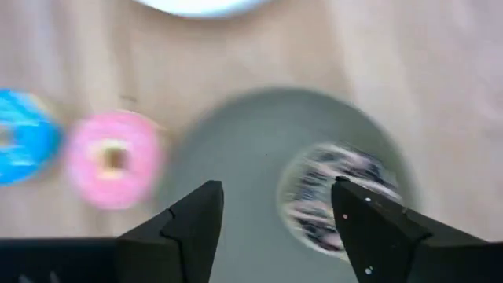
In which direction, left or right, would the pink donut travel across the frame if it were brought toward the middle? right
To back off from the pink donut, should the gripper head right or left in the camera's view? right
